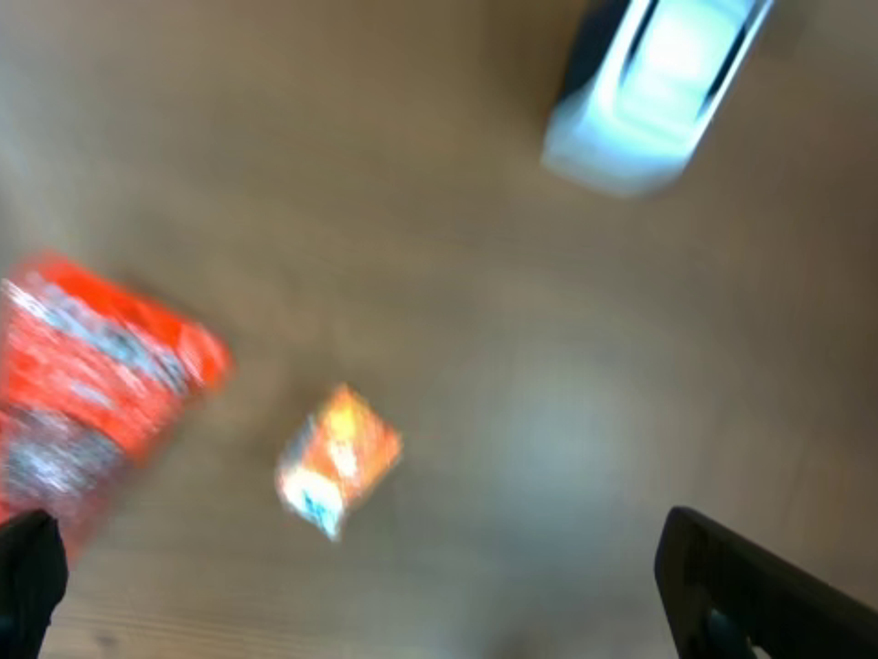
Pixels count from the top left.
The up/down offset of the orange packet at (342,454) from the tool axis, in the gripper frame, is 14.6cm down.
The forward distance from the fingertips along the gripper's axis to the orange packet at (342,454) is 21.0cm.
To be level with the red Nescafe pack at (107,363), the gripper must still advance 19.2cm.
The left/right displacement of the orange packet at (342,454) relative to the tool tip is 1.1cm left.
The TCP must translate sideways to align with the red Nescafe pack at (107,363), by 12.9cm left.
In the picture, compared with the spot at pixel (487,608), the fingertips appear higher.
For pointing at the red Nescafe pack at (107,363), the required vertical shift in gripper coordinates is down.
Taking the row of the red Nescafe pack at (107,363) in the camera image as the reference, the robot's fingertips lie below it.
